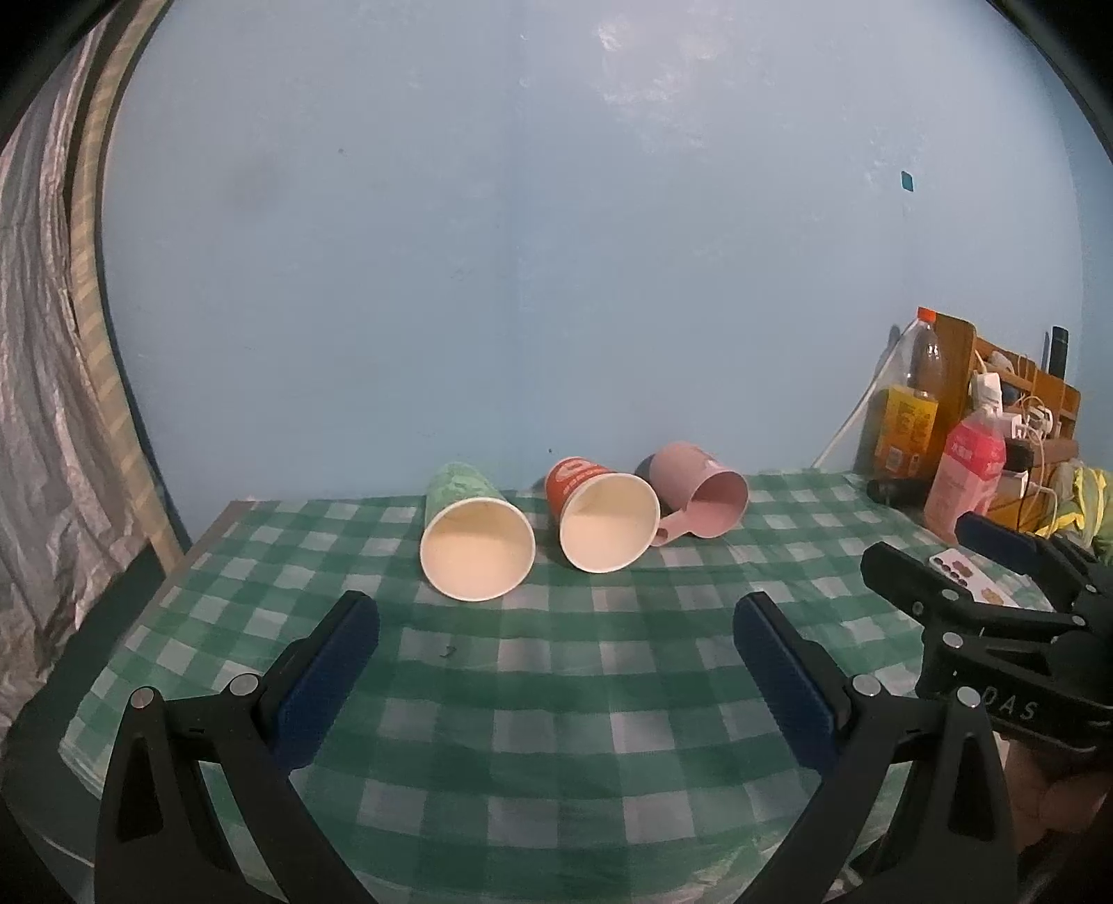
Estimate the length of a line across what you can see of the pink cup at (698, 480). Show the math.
Real size ≈ 9.1 cm
Edges: (697, 446), (701, 537)
Size in the image = √((701 - 697)² + (537 - 446)²) = 91 px
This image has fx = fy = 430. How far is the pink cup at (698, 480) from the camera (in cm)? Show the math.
Distance = focal length · real size / size in the image = 430 · 9.1 / 91 = 43.0 cm
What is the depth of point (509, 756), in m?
0.198
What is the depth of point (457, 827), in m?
0.154
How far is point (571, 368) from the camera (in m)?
0.436
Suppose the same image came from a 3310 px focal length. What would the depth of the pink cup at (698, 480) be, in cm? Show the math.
Distance = focal length · real size / size in the image = 3310 · 9.1 / 91 = 331.0 cm
